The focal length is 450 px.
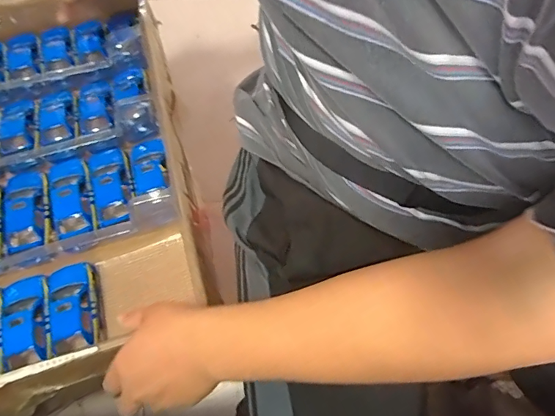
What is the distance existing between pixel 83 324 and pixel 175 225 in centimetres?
15.9

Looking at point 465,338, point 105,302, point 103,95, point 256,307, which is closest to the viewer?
point 465,338

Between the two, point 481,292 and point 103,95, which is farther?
point 103,95

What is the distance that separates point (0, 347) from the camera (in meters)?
0.528

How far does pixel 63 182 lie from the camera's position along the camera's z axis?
599 mm

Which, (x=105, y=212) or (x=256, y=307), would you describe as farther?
(x=105, y=212)

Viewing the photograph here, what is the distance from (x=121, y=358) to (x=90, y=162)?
323 millimetres

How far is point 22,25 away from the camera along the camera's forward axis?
827mm

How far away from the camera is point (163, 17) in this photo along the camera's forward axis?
3.886ft

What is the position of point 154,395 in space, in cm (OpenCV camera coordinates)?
(-10.5, 16.1, 38.4)

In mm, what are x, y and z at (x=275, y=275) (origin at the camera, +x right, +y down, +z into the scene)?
(-2, 59, 390)

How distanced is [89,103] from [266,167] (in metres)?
0.397

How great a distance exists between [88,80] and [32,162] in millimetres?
171

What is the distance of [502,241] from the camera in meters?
0.276

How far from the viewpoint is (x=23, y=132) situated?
63.8cm

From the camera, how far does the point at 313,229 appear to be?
369 millimetres

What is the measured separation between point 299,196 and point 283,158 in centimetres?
5.2

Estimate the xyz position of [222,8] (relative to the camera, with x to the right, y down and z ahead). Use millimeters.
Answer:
(-152, -552, 1233)

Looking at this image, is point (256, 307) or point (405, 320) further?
point (256, 307)

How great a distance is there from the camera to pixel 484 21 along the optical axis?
206mm

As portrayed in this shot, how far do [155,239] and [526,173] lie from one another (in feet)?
1.473

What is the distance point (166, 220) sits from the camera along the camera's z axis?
23.11 inches

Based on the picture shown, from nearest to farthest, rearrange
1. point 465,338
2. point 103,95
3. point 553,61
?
point 553,61 < point 465,338 < point 103,95
